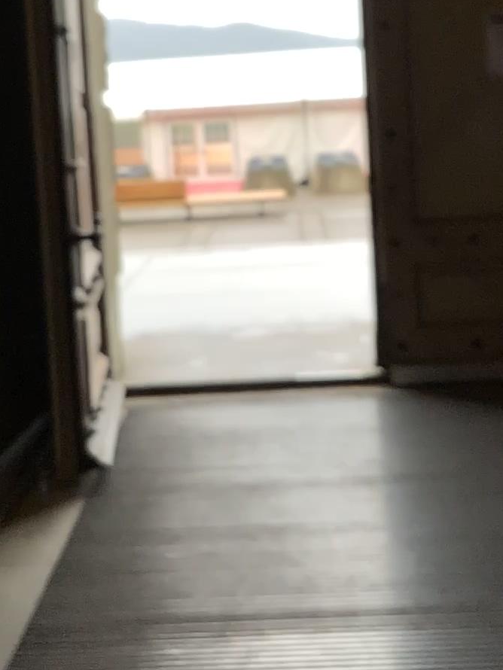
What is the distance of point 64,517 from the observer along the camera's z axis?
14.2 ft

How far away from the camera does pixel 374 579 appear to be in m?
3.70

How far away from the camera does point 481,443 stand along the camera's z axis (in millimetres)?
4938

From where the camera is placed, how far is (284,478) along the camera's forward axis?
4.61 m

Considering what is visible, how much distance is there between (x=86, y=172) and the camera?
4.66 meters

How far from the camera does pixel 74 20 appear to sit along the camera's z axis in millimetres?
4432
